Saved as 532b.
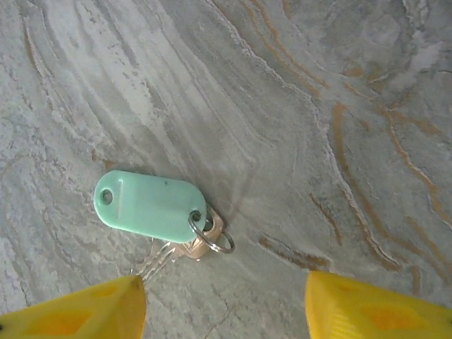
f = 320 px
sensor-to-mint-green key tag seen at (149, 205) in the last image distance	0.12 m
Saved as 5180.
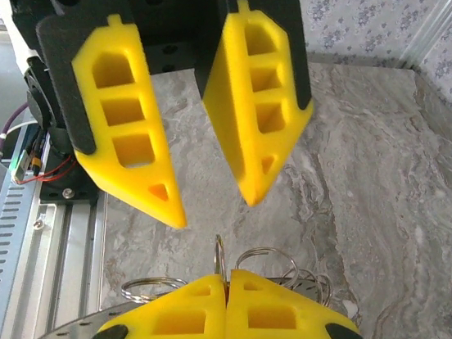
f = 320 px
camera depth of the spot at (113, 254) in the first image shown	0.13 m
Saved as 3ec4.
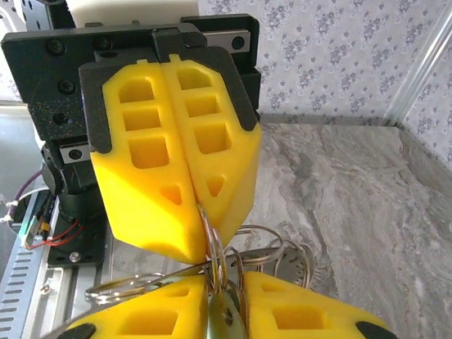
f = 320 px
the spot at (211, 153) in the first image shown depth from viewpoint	0.11 m
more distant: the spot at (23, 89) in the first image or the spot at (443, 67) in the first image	the spot at (23, 89) in the first image
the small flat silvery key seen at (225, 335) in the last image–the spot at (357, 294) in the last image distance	0.43 m
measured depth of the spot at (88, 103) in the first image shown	0.13 m
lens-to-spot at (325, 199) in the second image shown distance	0.49 m
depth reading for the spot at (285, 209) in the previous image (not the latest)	0.46 m
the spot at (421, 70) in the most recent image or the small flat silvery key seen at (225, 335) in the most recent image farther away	the spot at (421, 70) in the most recent image
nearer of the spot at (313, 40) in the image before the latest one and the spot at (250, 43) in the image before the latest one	the spot at (250, 43) in the image before the latest one
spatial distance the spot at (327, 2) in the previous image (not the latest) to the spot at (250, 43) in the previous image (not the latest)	0.69 m
